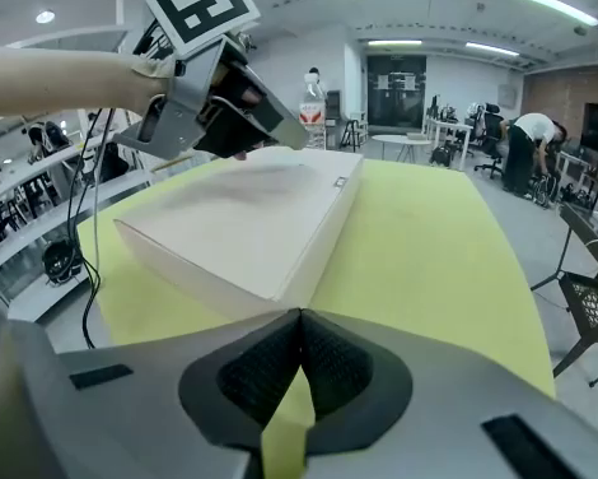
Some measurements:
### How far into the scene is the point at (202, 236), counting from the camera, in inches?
5.9 in

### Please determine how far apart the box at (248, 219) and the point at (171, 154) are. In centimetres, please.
8.9 cm

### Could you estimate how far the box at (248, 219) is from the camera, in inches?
6.5 in

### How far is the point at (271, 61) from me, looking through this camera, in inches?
136.3 in

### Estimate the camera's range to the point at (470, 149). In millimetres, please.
3579 mm

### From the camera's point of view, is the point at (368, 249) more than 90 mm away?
yes

